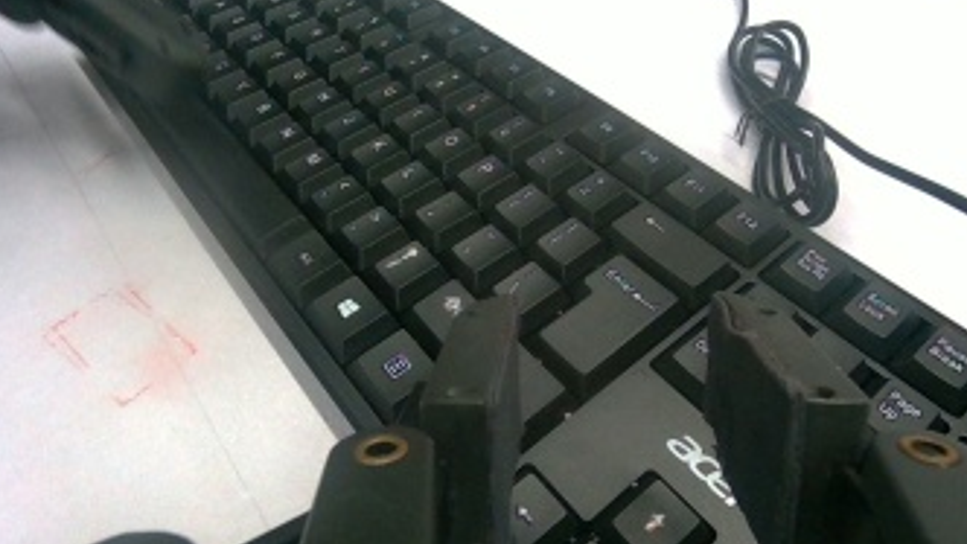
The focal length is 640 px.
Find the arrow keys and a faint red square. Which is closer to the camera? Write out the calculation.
Arrow keys: at (618, 536), depth ≈ 12.7 cm
Faint red square: at (117, 344), depth ≈ 18.3 cm
Comparison: 12.7 < 18.3
Closer to the camera: arrow keys
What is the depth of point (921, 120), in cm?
24.6
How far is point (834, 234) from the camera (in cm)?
20.6
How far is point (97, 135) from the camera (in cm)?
24.5
